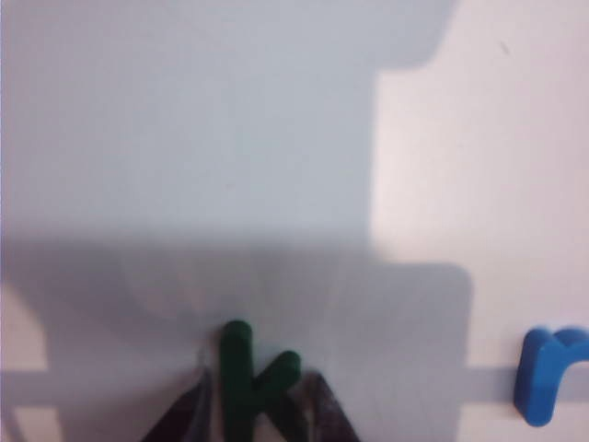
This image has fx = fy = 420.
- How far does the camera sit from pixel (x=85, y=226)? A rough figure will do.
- 0.09 m.
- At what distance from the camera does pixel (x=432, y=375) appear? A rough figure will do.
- 0.10 m.
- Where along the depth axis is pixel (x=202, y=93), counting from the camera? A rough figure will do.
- 0.08 m.
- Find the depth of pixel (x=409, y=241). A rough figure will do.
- 0.09 m.
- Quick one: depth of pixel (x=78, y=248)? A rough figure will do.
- 0.09 m.
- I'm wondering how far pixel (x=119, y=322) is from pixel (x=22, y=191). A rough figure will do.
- 0.03 m.
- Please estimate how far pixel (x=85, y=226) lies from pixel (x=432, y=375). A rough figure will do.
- 0.09 m.
